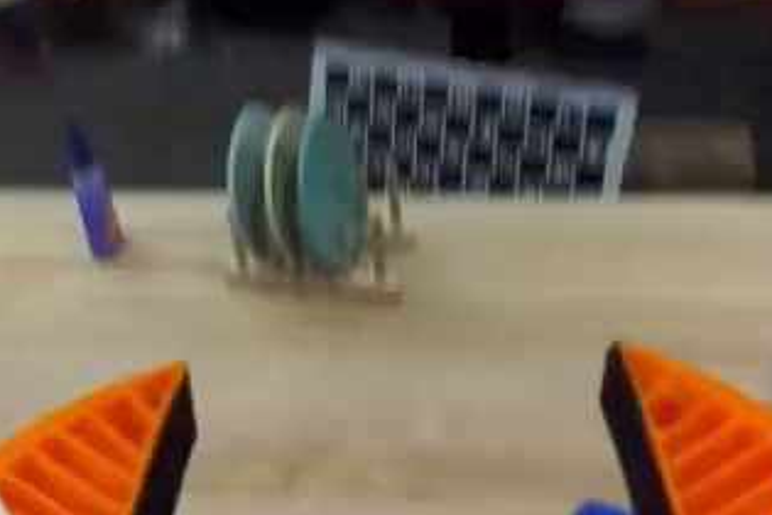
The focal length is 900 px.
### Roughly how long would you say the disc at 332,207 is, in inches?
Around 4.1 in long.

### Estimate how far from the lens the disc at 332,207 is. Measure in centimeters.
About 60.7 cm.

